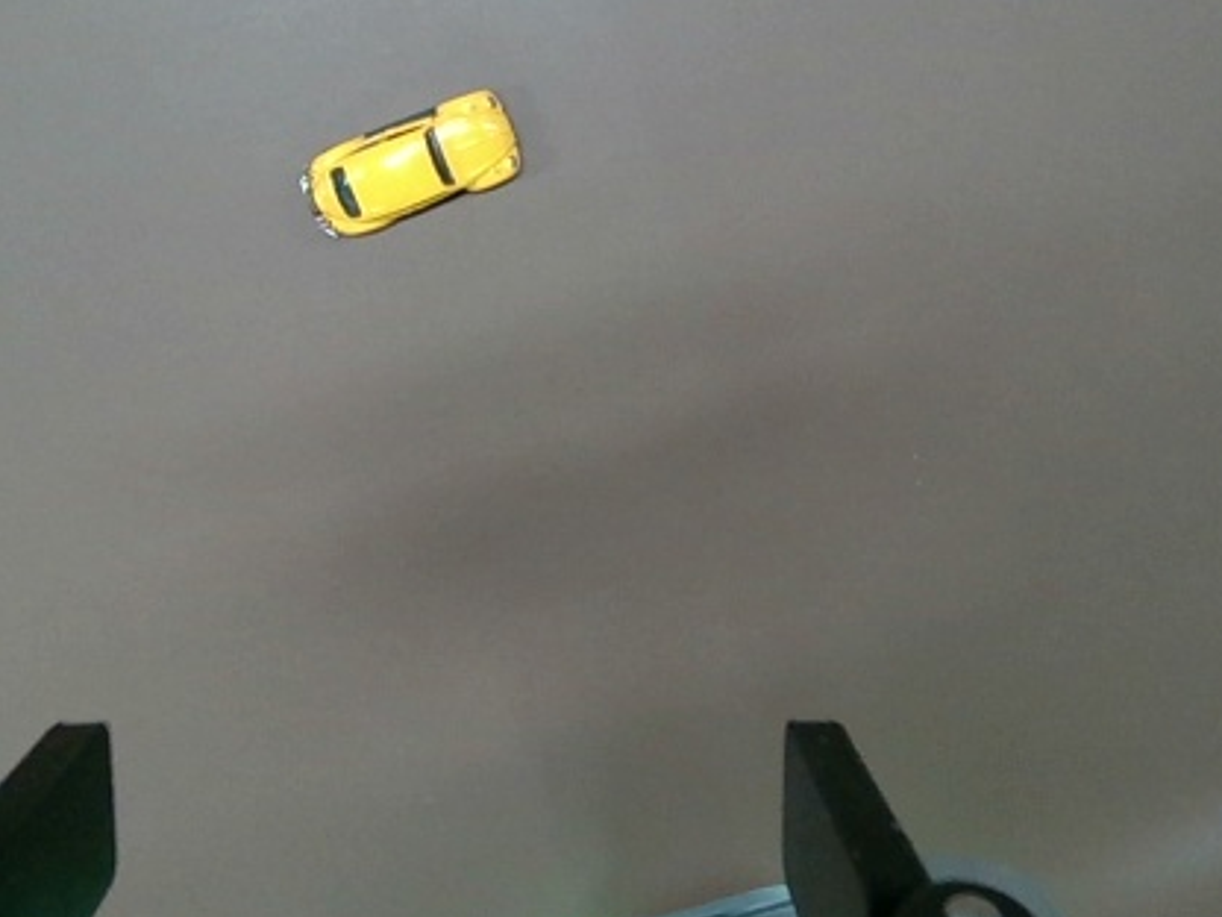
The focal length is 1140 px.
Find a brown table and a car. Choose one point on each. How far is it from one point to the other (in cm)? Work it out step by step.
Brown table: at (985, 33), depth ~ 57.4 cm
Car: at (412, 163), depth ~ 55.5 cm
Difference across the image ~ 29.6 cm
Depth difference = 57.4 - 55.5 = 1.9 cm
Total distance = sqrt(difference across the image**2 + depth difference**2) = sqrt(29.6**2 + 1.9**2) = 29.7 cm
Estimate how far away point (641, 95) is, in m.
0.580
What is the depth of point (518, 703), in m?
0.651
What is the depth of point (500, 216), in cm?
59.2
